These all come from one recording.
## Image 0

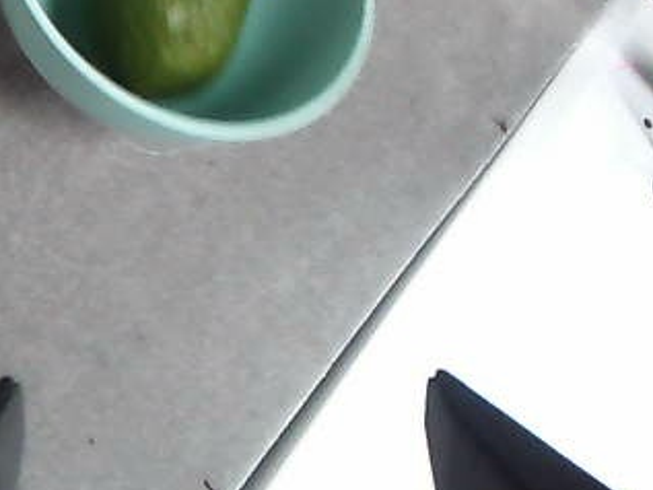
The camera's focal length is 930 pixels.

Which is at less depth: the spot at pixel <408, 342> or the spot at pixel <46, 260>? Of the spot at pixel <408, 342> and the spot at pixel <46, 260>, the lower depth value goes to the spot at pixel <46, 260>.
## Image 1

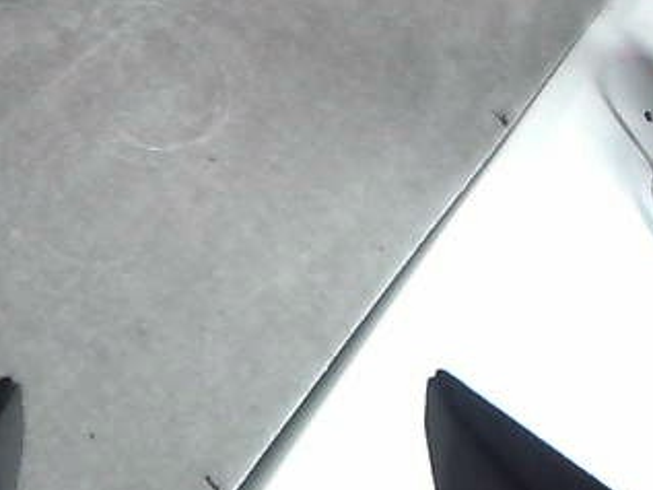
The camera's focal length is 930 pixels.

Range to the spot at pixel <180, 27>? The spot at pixel <180, 27> appears at a camera distance of 359 millimetres.
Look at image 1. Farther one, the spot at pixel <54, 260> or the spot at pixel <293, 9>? For the spot at pixel <54, 260> versus the spot at pixel <293, 9>, the deeper object is the spot at pixel <293, 9>.
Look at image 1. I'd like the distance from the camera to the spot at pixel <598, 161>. The depth of the spot at pixel <598, 161> is 471 millimetres.
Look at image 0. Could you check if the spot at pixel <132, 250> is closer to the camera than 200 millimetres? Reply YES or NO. NO
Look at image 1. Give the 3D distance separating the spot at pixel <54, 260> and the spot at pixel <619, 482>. The spot at pixel <619, 482> lies at a distance from the spot at pixel <54, 260> of about 260 millimetres.
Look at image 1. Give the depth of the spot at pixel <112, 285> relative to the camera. Along the camera's viewing axis, the spot at pixel <112, 285> is 317 millimetres out.
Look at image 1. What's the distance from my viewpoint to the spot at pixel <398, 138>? The distance between the lens and the spot at pixel <398, 138> is 405 millimetres.
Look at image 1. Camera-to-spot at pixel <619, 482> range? In camera coordinates, the spot at pixel <619, 482> has a depth of 423 millimetres.
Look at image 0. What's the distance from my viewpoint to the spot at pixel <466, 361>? The spot at pixel <466, 361> appears at a camera distance of 396 millimetres.
